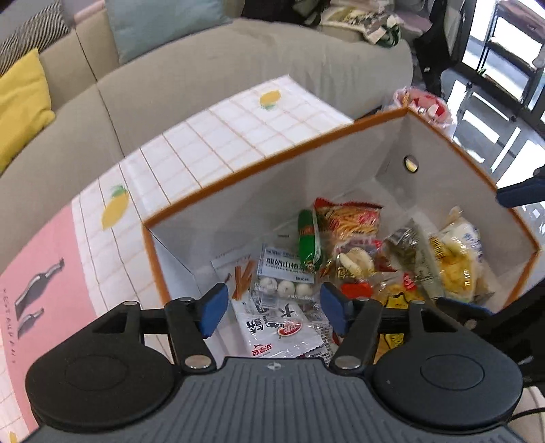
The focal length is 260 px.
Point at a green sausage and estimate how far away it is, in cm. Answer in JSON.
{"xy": [309, 243], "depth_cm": 23.8}
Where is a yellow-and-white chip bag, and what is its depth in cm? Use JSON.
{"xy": [453, 258], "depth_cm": 17.3}
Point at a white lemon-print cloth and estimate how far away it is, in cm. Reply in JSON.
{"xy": [211, 146], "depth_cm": 37.9}
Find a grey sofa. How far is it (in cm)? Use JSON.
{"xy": [170, 78], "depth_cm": 51.3}
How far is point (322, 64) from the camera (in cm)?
56.5
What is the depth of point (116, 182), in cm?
36.4
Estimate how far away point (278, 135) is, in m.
0.379
